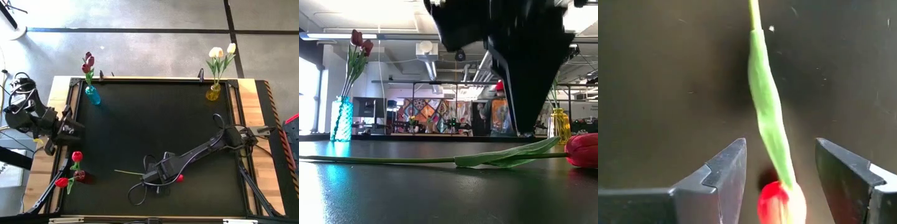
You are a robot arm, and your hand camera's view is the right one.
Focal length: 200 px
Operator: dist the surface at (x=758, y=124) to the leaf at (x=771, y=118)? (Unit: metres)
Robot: about 0.010 m
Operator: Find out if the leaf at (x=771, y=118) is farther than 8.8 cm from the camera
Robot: yes
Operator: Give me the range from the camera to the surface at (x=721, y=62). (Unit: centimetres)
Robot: about 12.9 cm
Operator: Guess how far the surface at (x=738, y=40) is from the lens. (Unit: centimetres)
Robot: about 12.4 cm
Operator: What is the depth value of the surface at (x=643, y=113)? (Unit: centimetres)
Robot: about 14.2 cm
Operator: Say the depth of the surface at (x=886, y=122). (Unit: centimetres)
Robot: about 13.7 cm
